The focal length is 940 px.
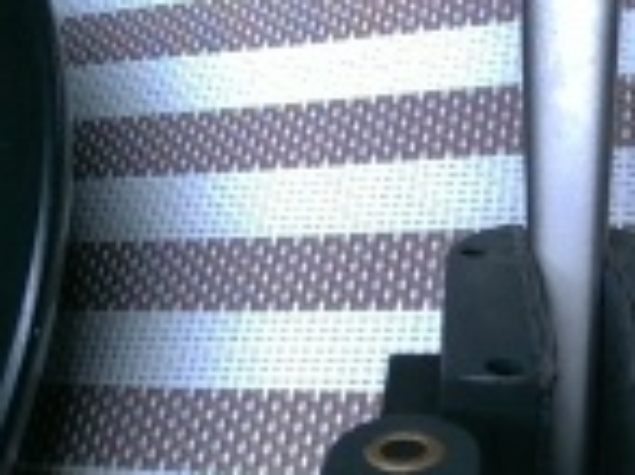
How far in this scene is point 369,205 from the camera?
0.435 feet

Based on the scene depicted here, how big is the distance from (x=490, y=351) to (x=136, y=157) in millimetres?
93

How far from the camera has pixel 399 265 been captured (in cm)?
12.6

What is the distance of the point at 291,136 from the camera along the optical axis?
0.473 ft

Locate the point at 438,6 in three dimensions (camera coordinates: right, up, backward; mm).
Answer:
(19, 35, -143)

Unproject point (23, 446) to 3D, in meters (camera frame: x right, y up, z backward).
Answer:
(-0.040, -0.030, -0.140)

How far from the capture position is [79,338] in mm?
144

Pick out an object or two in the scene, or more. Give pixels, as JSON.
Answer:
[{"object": "utensil", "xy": [572, 19]}]

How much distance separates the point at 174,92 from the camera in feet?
0.52

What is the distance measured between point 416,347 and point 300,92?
0.05 m

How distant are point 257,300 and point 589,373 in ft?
0.20

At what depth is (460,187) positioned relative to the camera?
0.417 feet

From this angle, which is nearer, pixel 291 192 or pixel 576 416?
pixel 576 416

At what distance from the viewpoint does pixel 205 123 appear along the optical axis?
0.15 meters

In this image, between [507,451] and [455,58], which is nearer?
[507,451]

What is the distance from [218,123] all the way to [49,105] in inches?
1.25

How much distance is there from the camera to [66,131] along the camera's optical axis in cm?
12.4
